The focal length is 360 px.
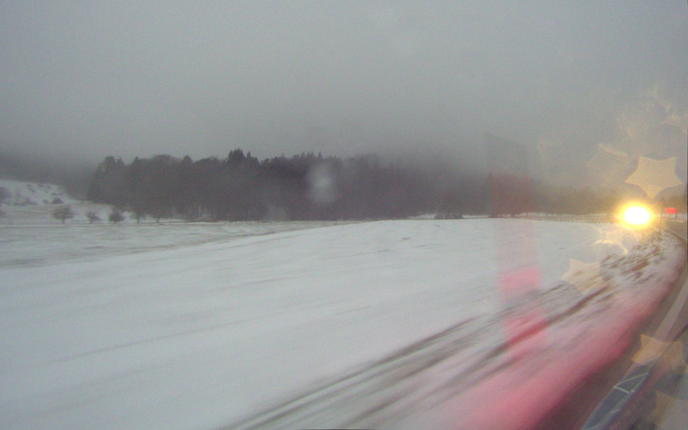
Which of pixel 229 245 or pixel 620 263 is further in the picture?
pixel 229 245

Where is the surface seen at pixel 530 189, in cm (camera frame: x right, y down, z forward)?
(203, -22, 378)

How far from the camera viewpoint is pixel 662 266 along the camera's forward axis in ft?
33.1

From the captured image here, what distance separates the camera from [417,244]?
71.5 ft

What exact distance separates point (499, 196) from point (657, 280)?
7.15 metres

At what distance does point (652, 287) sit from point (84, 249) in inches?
899

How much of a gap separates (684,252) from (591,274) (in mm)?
7481

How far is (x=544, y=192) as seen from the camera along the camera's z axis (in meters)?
3.69

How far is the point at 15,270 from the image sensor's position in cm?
1237

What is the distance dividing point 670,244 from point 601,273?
35.4 feet

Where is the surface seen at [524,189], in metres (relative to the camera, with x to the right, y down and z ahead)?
(1.98, -0.23, 3.81)

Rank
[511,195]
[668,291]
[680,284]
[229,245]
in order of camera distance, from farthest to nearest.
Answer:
[229,245] → [680,284] → [668,291] → [511,195]

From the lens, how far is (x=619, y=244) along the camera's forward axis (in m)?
18.8

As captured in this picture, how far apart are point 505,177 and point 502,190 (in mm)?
169

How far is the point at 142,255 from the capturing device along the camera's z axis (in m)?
16.9

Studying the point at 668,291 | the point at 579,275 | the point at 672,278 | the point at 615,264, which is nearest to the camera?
the point at 668,291

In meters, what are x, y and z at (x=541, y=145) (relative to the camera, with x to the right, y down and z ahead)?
(2.15, -0.67, 3.78)

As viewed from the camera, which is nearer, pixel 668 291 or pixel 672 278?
pixel 668 291

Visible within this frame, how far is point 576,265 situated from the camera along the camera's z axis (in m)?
12.9

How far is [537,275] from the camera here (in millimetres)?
10899

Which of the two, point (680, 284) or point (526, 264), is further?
point (526, 264)

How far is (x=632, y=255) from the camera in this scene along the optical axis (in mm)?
14398

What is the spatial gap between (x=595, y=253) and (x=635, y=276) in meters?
7.81
